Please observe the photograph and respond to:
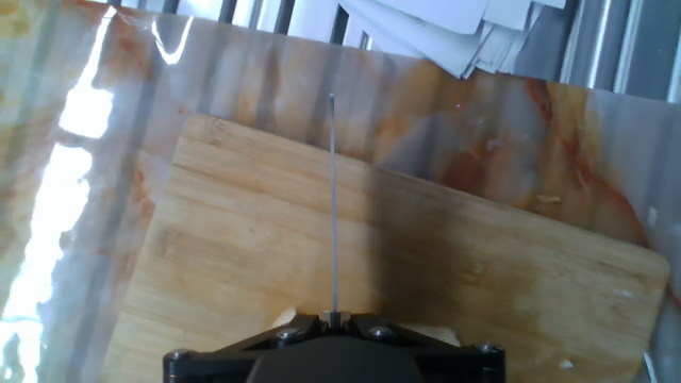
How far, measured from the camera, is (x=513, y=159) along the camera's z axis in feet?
1.094

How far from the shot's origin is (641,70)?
34.2 centimetres

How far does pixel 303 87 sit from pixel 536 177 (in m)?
0.173

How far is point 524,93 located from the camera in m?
0.337

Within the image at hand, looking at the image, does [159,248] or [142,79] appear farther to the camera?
[142,79]

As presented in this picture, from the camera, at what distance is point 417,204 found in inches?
12.43

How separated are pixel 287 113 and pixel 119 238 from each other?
0.466ft

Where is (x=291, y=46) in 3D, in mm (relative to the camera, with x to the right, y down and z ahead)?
(-37, -99, 337)

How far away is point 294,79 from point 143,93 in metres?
0.105

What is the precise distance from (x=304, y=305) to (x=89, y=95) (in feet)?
0.676

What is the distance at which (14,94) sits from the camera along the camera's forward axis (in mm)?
332

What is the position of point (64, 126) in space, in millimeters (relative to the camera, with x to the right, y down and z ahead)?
(-192, -42, 331)

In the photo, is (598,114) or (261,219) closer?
(261,219)

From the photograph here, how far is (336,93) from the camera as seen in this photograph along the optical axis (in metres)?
0.336

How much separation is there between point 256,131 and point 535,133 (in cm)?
19.2

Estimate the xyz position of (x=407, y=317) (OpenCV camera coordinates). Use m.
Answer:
(0.040, 0.084, 0.310)

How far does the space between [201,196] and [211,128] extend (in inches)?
1.78

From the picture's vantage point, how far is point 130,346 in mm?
306

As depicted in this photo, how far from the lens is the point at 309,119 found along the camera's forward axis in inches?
13.14

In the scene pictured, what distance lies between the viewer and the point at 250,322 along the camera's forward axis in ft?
1.011

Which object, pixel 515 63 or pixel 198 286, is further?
pixel 515 63
